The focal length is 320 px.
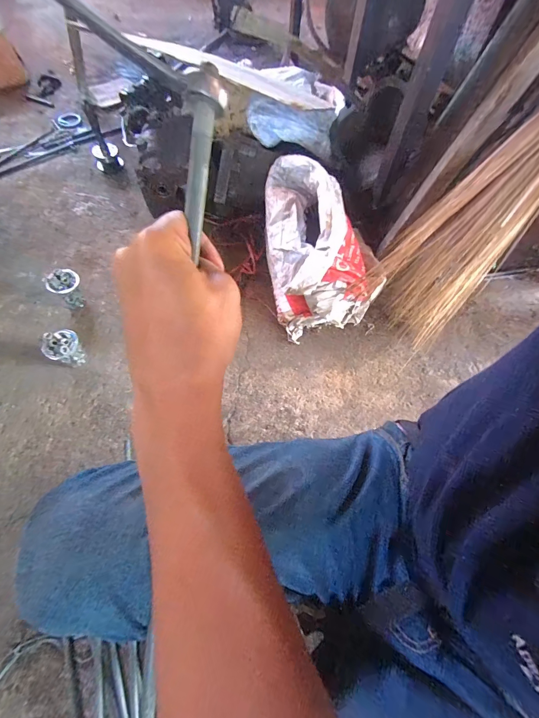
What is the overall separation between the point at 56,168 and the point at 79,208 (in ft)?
0.78

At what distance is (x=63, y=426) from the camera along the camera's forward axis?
73.7 centimetres

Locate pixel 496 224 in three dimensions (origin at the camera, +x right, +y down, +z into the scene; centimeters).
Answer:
(50.0, -29.6, 71.2)

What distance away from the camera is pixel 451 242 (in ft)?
2.52

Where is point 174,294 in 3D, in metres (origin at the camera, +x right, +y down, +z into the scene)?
(-0.051, -0.034, 0.173)

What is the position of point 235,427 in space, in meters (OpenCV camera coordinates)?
(-0.078, 0.157, 0.745)

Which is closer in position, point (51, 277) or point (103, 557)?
point (103, 557)

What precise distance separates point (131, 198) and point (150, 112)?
0.32m

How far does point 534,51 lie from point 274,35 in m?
1.56

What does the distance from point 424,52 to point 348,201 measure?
1.592 feet

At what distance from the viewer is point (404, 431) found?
42.8 centimetres

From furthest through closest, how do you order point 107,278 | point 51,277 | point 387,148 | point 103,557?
point 387,148
point 107,278
point 51,277
point 103,557

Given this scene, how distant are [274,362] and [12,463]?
2.033ft

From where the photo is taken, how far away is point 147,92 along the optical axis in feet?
3.75

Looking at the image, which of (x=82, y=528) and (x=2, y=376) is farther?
(x=2, y=376)

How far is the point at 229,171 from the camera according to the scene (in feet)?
2.92

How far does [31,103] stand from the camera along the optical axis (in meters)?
1.29

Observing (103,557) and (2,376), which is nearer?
(103,557)

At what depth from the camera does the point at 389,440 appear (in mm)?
417

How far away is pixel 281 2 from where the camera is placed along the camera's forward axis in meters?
1.62

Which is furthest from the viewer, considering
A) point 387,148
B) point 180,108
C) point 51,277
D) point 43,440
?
point 180,108

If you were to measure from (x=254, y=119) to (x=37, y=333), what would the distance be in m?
0.84

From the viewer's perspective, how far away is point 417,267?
830mm
